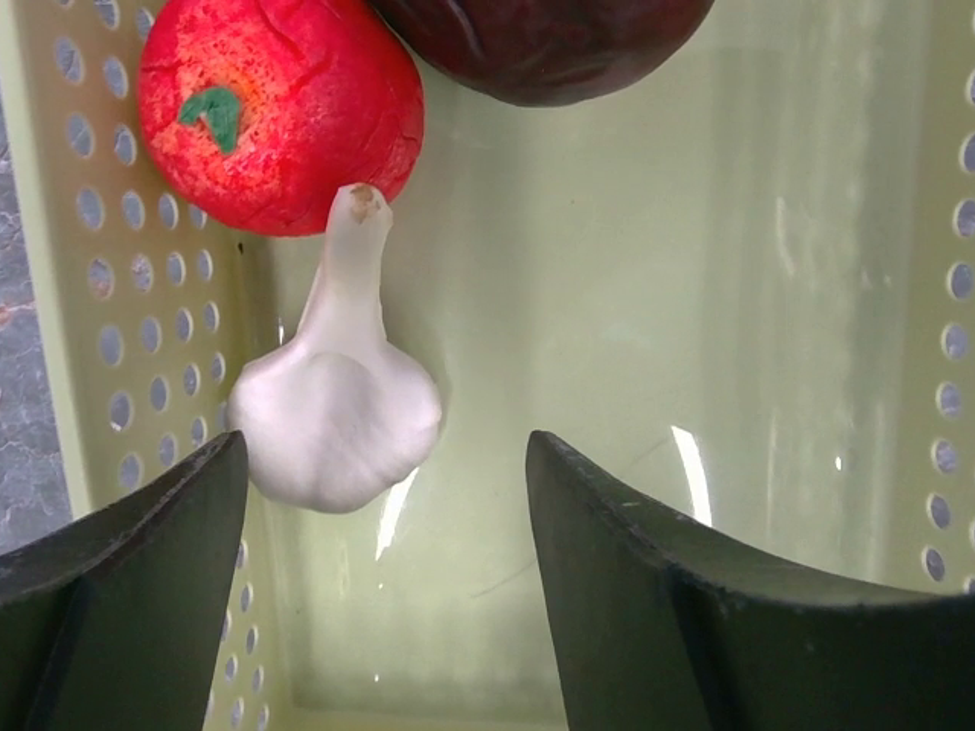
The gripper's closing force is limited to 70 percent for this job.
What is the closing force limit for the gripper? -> The gripper's closing force is limited to 70 percent.
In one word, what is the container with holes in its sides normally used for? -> Storage
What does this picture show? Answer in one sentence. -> A dark two-fingered gripper reaches into a pale green plastic basket holding a white garlic bulb, a round red item with a green mark and a dark purplish-brown object.
what's the side-to-side gap from the fingers to the garlic bulb @ [334, 410]
Measure in millimeters. Roughly is fine. Answer in JSON. Count right as positive. -> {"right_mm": -15}
Project the fingertip-to-garlic bulb @ [334, 410] vector onto the approach axis: how long is it (millimeters)? Roughly is fine. Answer in JSON. -> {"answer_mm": 27}
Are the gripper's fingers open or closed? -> Open, with a gap between them
